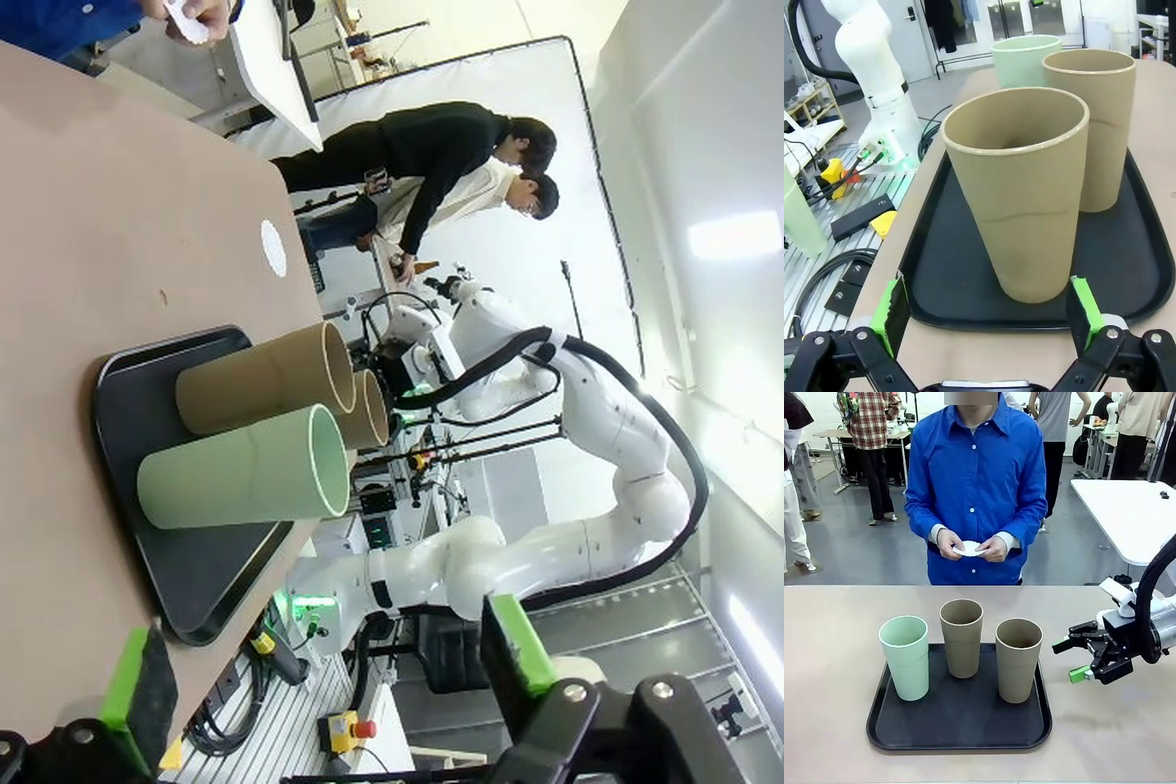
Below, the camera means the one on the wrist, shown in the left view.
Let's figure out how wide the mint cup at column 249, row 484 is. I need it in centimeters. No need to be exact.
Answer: 7
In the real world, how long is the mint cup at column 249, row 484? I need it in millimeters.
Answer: 166
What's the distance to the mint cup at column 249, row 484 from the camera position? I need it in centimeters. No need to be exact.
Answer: 41
